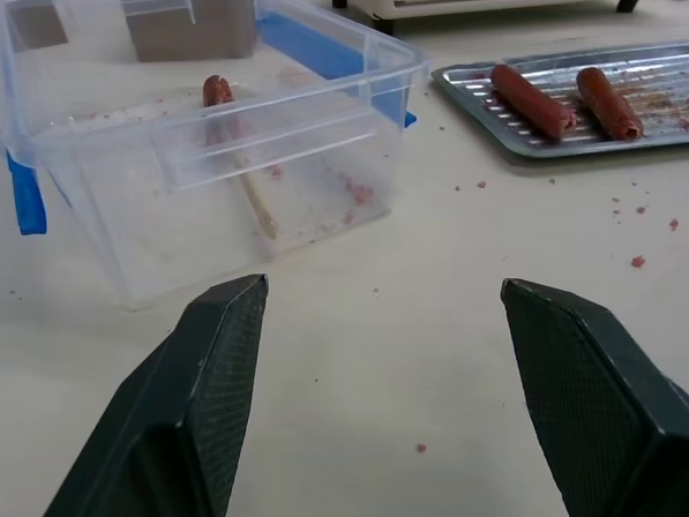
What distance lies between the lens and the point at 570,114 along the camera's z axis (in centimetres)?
25.4

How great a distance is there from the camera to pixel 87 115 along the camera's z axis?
29.5 cm

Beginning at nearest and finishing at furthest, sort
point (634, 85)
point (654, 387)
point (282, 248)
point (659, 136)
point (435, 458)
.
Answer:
point (654, 387)
point (435, 458)
point (282, 248)
point (659, 136)
point (634, 85)

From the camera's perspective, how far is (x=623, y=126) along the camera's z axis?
0.809 ft

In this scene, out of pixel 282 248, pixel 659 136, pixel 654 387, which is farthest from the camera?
pixel 659 136

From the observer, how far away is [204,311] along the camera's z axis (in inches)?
2.94

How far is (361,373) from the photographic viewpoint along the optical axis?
12.9 centimetres

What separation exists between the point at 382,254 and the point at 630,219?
115 millimetres

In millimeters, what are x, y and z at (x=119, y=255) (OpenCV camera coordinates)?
(-78, -1, 158)

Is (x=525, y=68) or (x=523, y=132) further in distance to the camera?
(x=525, y=68)

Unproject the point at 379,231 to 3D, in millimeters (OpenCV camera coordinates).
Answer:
(15, -12, 199)

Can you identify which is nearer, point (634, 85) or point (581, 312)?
point (581, 312)

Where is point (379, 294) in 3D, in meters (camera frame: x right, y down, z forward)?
(0.013, 0.014, 0.166)

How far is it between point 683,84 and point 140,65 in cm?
40.0

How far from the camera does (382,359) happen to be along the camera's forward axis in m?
0.13

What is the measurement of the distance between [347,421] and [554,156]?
19.2 cm

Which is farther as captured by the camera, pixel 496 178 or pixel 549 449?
pixel 496 178

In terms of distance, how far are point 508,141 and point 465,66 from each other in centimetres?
12.0

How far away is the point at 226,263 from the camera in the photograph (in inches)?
7.14

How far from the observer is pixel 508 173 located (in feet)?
0.77

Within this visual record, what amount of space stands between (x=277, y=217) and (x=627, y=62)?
0.32 m

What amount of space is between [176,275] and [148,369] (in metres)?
0.11

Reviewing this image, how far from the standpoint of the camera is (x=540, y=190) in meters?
0.22
